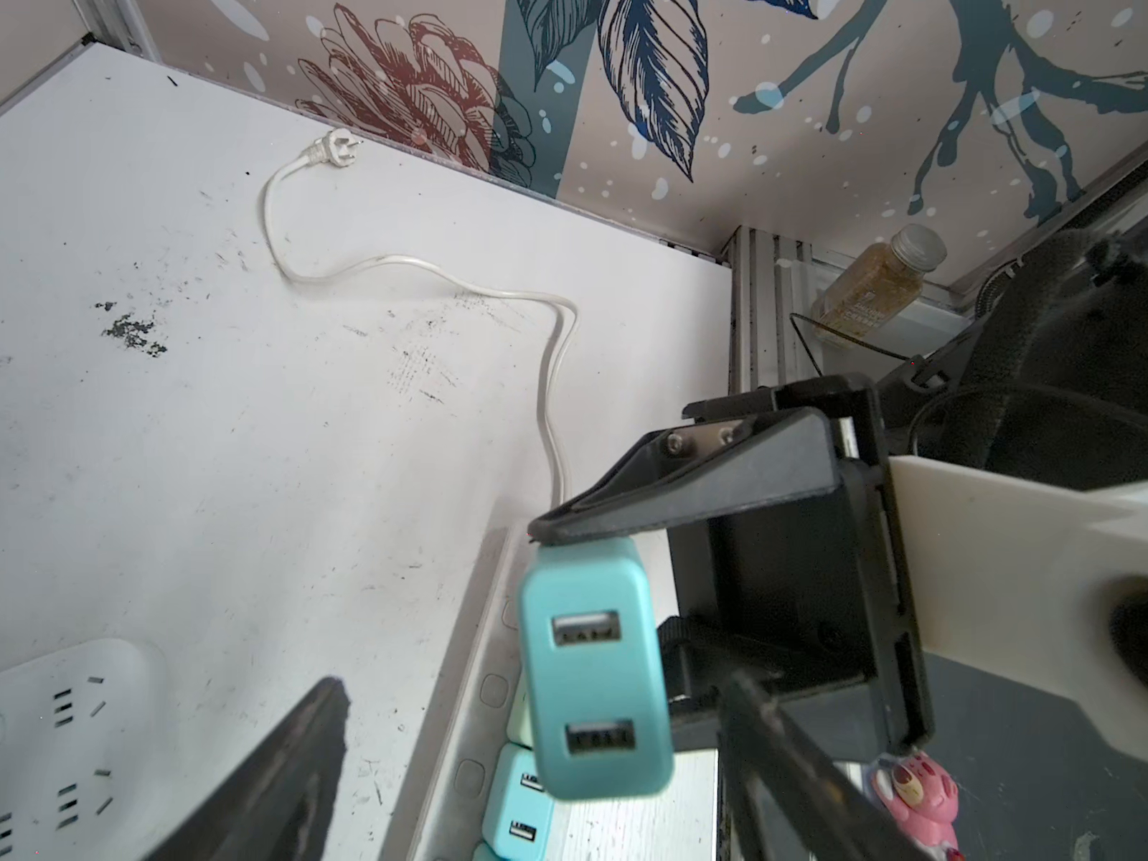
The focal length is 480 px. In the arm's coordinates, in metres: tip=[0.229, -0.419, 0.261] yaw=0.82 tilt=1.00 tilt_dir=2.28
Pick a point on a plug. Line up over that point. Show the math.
Plug: at (590, 643)
Spot straight below the gripper: (528, 699)
Error right in the picture ≈ 0.009 m
Error up in the picture ≈ 0.007 m
Picture right, in the arm's axes = (cos(yaw), sin(yaw)) = (cos(0.82), sin(0.82)) = (0.682, 0.731)
Picture up, in the arm's axes = (-sin(yaw), cos(yaw)) = (-0.731, 0.682)
Move = error right × picture right + error up × picture up = 0.009 × (0.682, 0.731) + 0.007 × (-0.731, 0.682) = (0.001, 0.011) m
Goal = tip + move = (0.229, -0.419) + (0.001, 0.011) = (0.230, -0.408) m
Length of the move = √(0.001² + 0.011²) = 0.011 m
Lined up before moving (within 0.02 m)? 0.011 < 0.02, so yes
